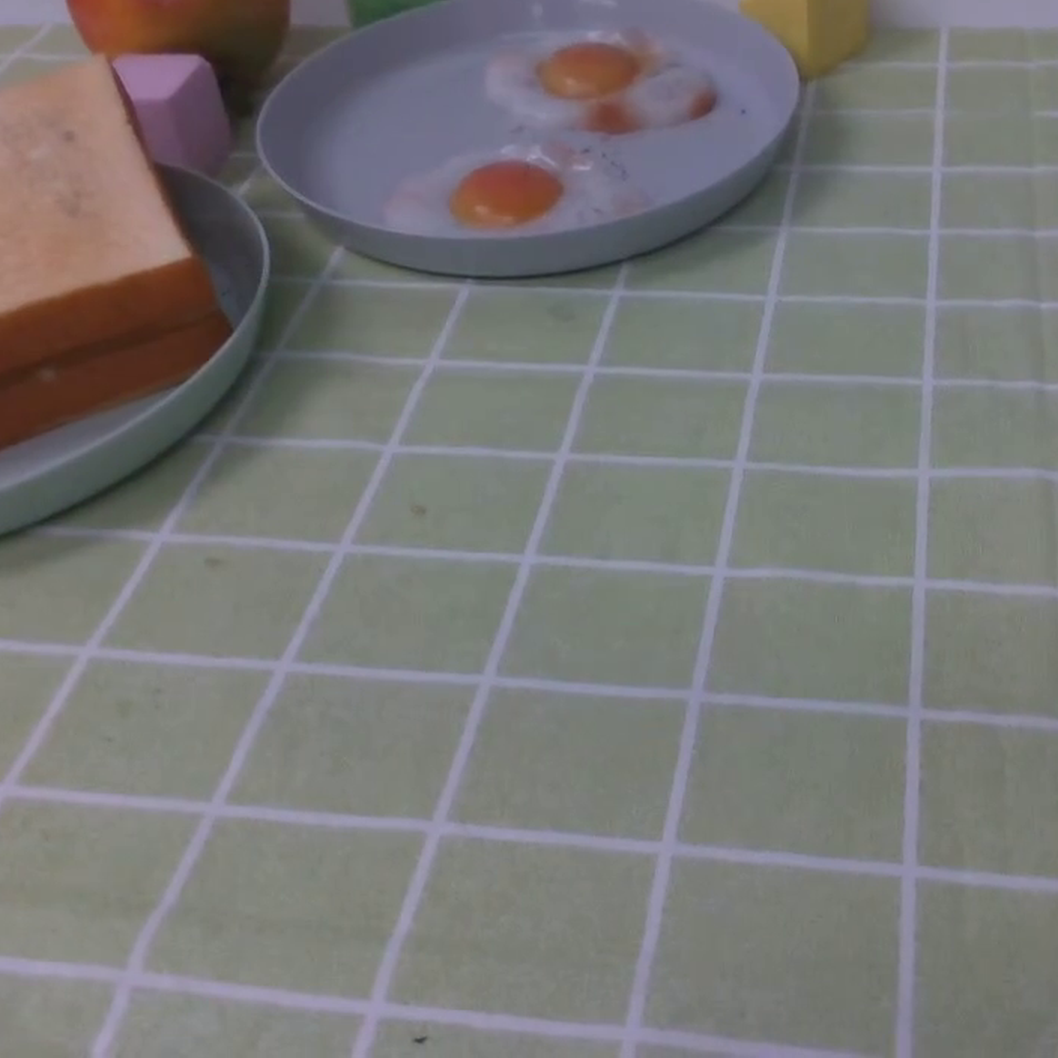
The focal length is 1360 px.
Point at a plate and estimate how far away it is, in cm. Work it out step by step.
Position in the image: (382, 108)
Endpoints: (262, 162), (798, 102)
Span in pixels = √((798 − 262)² + (162 − 102)²) = 539 px
Physical span ≈ 18.3 cm
Distance from the camera = focal length × physical span ÷ span in pixels = 1360 × 18.3 ÷ 539 = 46.2 cm
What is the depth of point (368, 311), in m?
0.421
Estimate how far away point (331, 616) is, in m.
0.327
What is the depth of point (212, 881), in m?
0.275
